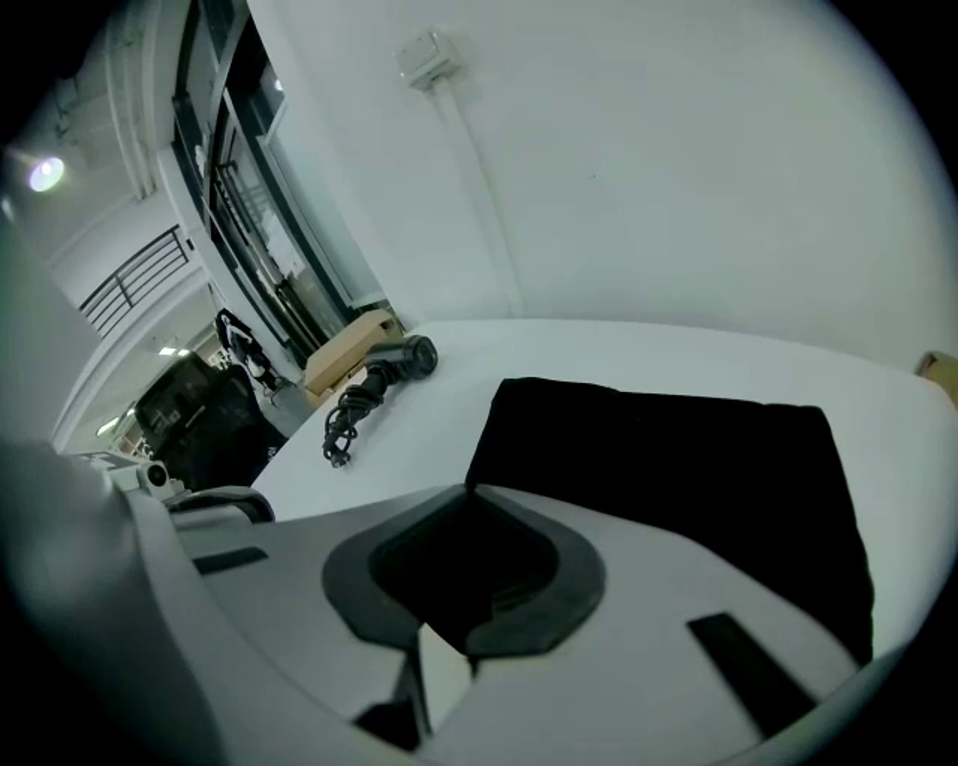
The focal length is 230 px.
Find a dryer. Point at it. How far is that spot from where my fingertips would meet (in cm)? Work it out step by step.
Where the fingertips would meet: at (456, 481), depth ≈ 10.7 cm
Dryer: at (392, 364), depth ≈ 35.5 cm
Forward = object depth - fingertip depth = 35.5 - 10.7 = 24.8 cm
Right of the fingertips ≈ -11.9 cm
Down from the fingertips ≈ -7.0 cm
Total distance = √(forward² + right² + down²) = √(24.8² + (-11.9)² + (-7.0)²) = 28.4 cm
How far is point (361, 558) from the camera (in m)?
0.050
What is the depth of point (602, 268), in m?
0.324
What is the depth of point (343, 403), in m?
0.304
